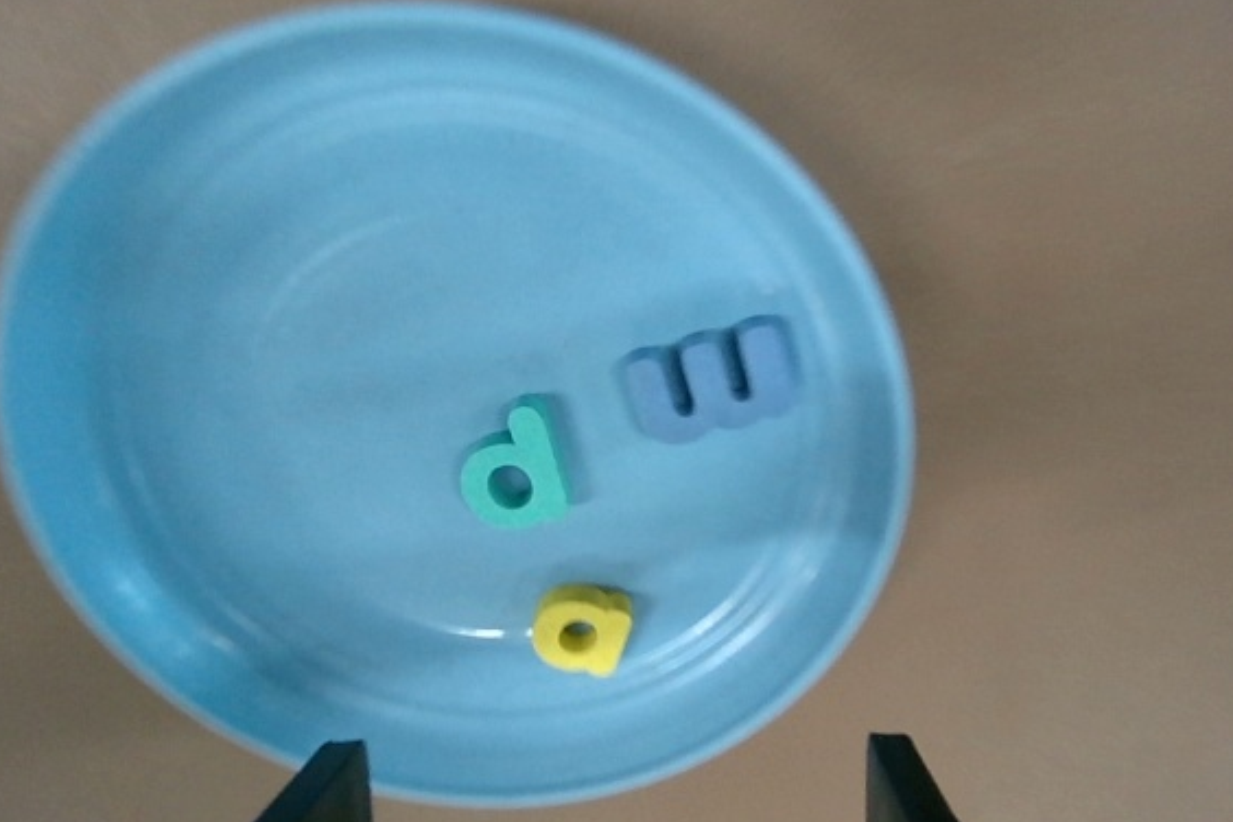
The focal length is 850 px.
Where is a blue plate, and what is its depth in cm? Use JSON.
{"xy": [235, 337], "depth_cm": 19.1}
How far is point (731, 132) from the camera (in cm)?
15.9
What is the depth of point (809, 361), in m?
0.195
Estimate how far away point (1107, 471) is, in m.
0.222
